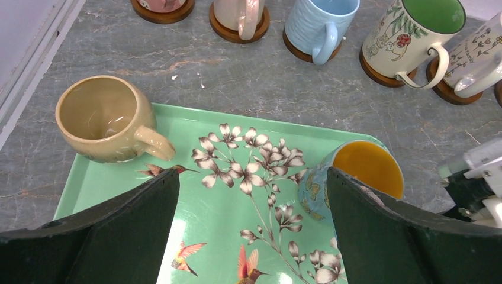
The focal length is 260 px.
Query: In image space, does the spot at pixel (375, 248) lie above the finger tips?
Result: No.
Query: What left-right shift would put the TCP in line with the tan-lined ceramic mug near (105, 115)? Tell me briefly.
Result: 19.7 cm to the left.
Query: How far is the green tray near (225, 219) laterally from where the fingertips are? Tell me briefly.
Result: Something like 3.7 cm to the left.
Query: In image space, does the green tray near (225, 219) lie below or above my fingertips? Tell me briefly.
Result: The green tray near (225, 219) appears below the fingertips in the photo.
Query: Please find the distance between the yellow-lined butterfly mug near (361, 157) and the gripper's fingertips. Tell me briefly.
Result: About 20.2 cm straight-line.
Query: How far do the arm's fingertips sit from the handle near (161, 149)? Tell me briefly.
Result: About 18.3 cm straight-line.
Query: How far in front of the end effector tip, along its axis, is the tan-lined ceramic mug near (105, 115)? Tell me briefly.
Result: That'd be 16.5 cm.
